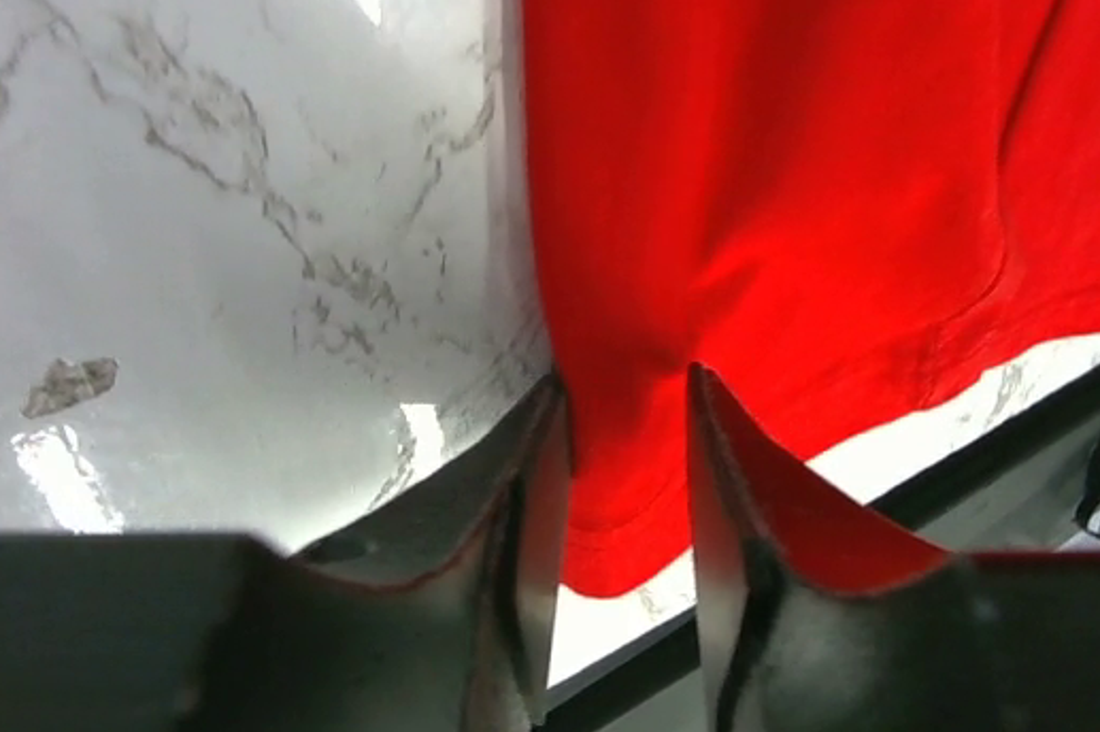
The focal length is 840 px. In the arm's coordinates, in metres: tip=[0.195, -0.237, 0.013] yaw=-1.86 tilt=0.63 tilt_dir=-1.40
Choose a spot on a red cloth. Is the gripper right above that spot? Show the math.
Red cloth: at (901, 52)
Spot straight below the gripper: (622, 388)
Gap right in the image ≈ 0.055 m
Gap up in the image ≈ 0.052 m
Image right, in the arm's axes = (cos(yaw), sin(yaw)) = (cos(-1.86), sin(-1.86)) = (-0.285, -0.958)
Image up, in the arm's axes = (-sin(yaw), cos(yaw)) = (0.958, -0.285)
Move = gap right × image right + gap up × image up = 0.055 × (-0.285, -0.958) + 0.052 × (0.958, -0.285) = (0.034, -0.068) m
Goal = tip + move = (0.195, -0.237) + (0.034, -0.068) = (0.229, -0.305) m
Length of the move = √(0.034² + (-0.068)²) = 0.076 m
Lined up (within 0.02 m)? 0.076 ≥ 0.02, so no
